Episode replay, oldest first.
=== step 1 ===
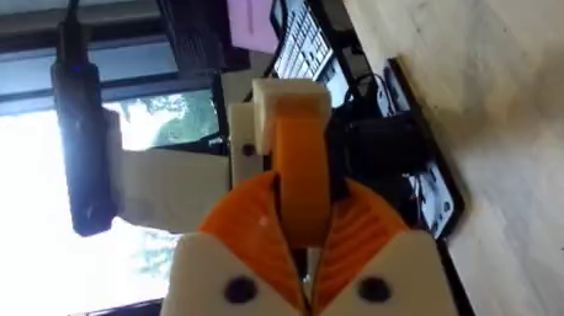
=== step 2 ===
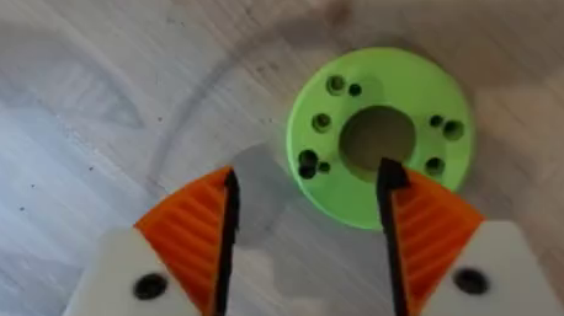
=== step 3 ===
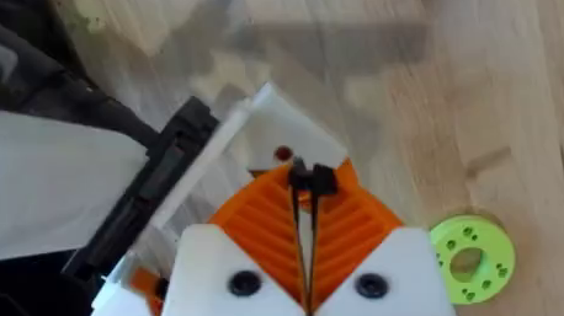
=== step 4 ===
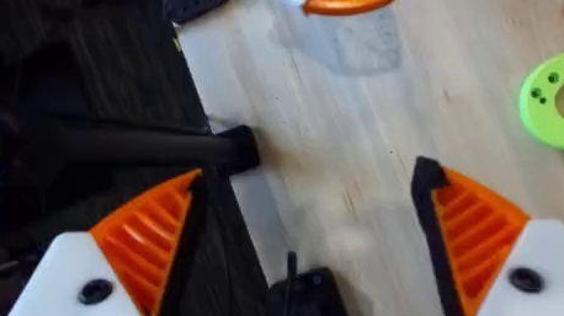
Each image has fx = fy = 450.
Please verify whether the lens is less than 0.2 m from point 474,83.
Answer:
No
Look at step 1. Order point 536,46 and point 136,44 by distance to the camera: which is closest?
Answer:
Point 536,46
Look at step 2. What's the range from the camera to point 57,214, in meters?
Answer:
0.27 m
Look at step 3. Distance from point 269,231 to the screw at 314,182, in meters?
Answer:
0.03 m
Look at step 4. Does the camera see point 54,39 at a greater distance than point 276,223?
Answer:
Yes
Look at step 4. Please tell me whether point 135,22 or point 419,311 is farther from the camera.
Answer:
Point 135,22
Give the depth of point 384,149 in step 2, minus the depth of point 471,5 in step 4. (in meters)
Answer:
-0.21 m
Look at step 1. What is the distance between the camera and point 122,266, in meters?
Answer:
3.06 m
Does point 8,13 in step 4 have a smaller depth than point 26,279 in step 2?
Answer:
No
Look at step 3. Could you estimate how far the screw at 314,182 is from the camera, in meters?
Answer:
0.18 m
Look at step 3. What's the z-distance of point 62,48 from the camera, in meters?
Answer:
0.38 m
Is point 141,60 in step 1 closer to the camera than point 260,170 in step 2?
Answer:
No
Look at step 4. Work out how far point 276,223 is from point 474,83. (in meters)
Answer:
0.24 m
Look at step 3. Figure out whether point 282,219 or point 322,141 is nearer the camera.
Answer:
Point 282,219
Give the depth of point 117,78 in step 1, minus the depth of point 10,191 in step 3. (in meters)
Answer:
3.52 m
